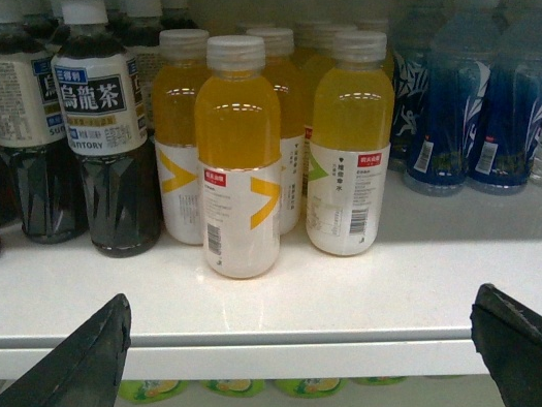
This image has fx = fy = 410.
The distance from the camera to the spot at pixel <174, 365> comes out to 29.0 centimetres.
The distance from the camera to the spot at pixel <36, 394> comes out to 6.4 centimetres.
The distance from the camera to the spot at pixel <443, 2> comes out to 46.3 centimetres.
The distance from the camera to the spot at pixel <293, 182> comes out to 36.4 centimetres.
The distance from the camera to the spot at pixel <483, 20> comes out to 42.4 centimetres.
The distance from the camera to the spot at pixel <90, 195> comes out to 33.4 centimetres.
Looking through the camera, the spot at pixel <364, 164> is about 32.3 centimetres away.
